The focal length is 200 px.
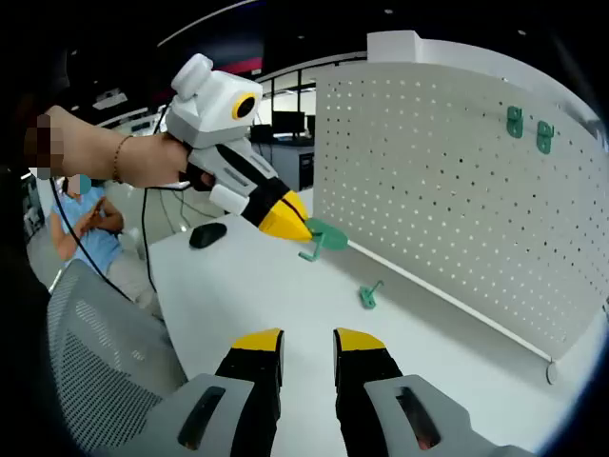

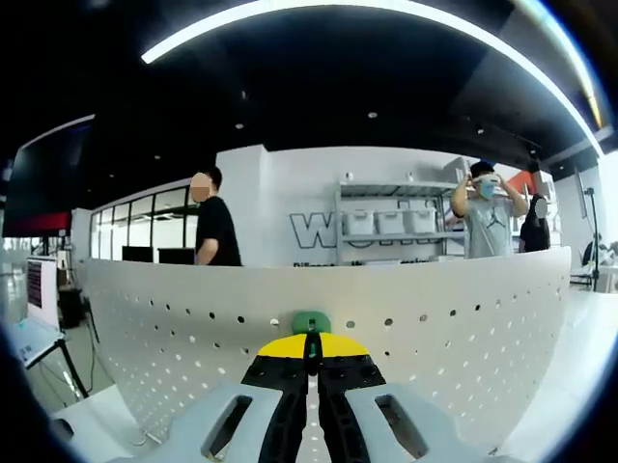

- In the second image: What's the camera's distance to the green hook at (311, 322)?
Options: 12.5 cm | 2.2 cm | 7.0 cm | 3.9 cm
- 12.5 cm
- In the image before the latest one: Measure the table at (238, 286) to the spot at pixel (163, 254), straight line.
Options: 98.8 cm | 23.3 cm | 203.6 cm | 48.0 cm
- 23.3 cm
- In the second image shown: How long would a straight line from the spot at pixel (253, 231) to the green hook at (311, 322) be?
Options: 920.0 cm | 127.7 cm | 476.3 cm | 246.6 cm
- 246.6 cm
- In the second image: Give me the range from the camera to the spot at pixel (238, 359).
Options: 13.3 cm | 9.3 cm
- 13.3 cm
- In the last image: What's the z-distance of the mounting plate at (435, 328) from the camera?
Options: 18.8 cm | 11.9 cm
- 11.9 cm
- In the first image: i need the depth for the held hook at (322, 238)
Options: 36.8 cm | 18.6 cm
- 18.6 cm
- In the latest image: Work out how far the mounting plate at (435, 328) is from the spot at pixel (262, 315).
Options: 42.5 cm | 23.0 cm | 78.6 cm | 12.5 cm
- 12.5 cm
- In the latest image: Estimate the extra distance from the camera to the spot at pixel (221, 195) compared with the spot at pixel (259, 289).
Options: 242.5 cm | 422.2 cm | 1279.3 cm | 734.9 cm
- 242.5 cm
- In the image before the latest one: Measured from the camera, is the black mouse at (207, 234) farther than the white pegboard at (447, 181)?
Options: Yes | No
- Yes
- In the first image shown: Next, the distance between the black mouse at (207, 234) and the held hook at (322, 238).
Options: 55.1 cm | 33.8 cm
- 33.8 cm
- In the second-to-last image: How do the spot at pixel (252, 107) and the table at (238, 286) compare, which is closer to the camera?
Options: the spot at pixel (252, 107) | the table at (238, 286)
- the spot at pixel (252, 107)
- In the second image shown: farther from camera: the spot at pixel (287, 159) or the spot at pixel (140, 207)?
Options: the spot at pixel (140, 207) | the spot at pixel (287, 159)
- the spot at pixel (140, 207)
